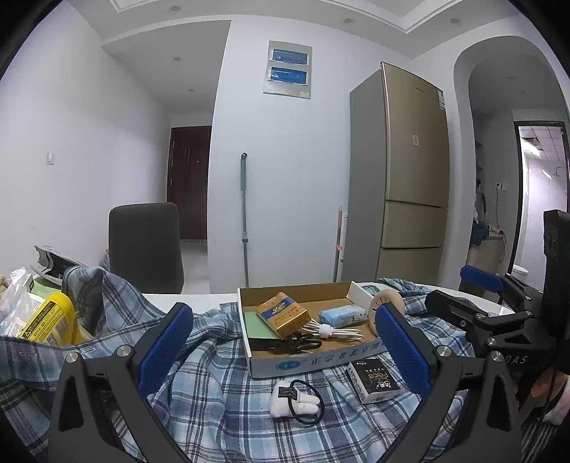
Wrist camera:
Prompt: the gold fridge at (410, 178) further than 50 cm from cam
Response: yep

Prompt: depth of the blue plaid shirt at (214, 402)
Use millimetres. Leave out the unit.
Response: 174

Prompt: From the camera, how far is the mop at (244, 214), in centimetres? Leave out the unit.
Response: 138.5

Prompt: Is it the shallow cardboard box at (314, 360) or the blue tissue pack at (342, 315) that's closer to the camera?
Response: shallow cardboard box

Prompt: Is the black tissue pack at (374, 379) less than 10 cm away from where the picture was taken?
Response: nope

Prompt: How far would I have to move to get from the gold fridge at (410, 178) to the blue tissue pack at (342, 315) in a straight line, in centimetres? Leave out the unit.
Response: 99.3

